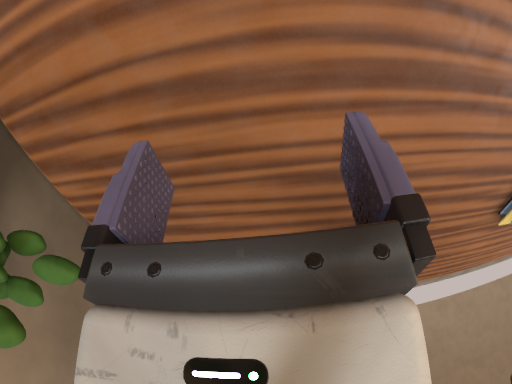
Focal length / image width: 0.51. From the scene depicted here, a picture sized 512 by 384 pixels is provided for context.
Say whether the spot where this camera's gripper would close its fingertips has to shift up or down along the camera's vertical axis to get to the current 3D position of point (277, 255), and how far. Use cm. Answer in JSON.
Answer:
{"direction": "down", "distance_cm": 3.6}

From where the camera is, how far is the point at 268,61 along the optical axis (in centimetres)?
21.3

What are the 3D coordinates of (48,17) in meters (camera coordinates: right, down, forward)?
(-0.196, -0.165, 0.151)

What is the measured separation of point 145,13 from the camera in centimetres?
17.1

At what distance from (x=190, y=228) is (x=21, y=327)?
587 millimetres

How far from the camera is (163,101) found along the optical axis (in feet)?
0.794

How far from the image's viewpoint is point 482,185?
0.347 metres

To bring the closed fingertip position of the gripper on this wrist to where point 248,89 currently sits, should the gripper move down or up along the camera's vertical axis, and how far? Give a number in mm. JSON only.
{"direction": "up", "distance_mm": 78}

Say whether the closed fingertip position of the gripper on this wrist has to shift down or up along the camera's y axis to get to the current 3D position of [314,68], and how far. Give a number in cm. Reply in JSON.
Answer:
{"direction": "up", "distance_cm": 9.4}

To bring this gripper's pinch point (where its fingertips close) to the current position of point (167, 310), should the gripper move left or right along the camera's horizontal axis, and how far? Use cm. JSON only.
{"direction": "left", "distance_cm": 2.0}

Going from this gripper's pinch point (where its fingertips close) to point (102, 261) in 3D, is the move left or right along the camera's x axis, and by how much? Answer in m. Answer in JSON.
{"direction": "left", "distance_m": 0.045}

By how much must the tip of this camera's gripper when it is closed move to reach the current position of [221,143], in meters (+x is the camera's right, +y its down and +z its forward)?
(-0.035, -0.035, 0.158)

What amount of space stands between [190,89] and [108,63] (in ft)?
0.288

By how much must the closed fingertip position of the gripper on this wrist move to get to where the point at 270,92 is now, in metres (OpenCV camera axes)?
(0.018, -0.076, 0.109)

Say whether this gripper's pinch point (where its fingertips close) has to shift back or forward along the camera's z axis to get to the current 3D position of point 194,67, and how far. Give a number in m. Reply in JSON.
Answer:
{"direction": "forward", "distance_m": 0.086}

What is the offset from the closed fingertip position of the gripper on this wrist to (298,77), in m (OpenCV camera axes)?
(0.043, -0.087, 0.096)

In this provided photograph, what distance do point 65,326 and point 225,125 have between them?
2.038 metres

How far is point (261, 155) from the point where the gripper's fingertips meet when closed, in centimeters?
17.5

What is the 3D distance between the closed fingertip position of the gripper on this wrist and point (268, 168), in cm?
19.1

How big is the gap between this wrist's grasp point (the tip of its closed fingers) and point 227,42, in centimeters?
13.0
